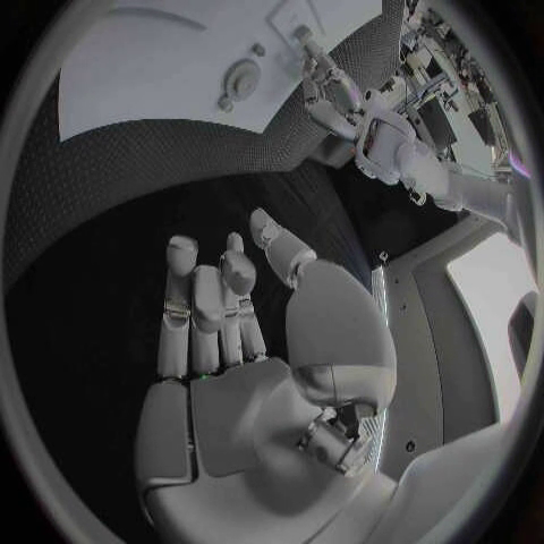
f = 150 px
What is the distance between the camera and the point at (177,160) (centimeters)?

23.1

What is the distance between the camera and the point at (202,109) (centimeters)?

17.4

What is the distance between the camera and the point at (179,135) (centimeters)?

19.0

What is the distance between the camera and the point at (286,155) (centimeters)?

57.4

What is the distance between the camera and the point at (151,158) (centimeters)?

18.0

